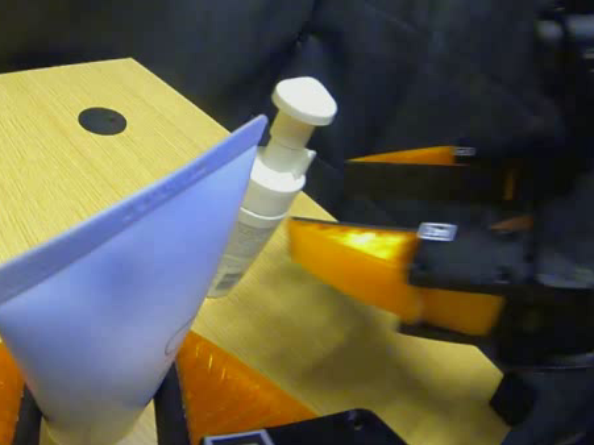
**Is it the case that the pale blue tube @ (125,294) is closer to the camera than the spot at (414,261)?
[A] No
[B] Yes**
[B]

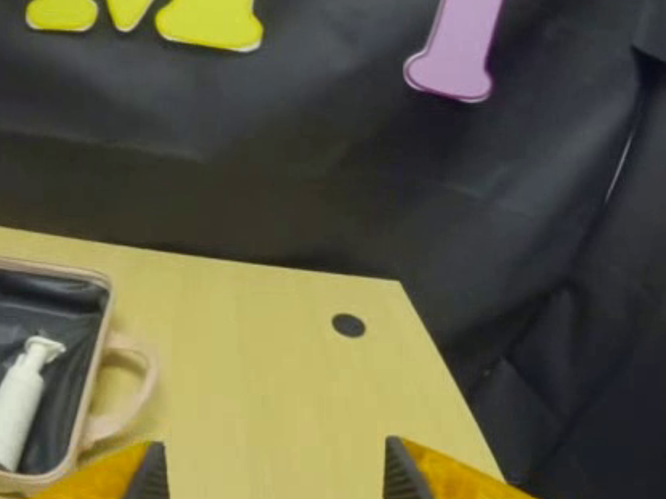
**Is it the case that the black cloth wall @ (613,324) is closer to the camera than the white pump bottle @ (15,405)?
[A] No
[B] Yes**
[A]

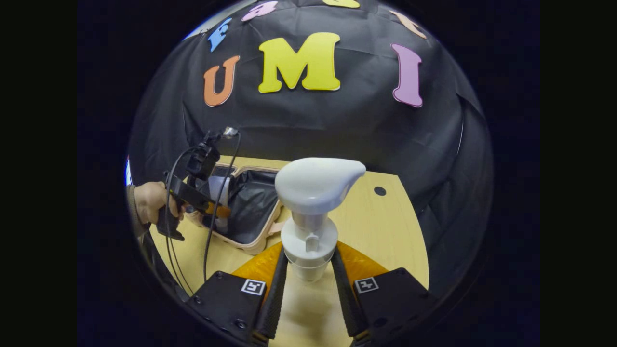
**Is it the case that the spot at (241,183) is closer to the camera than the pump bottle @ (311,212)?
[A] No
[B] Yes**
[A]

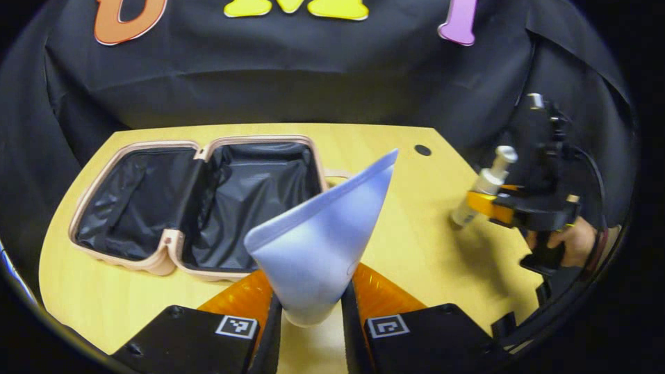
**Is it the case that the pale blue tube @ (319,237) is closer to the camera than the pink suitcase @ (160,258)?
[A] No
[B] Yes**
[B]

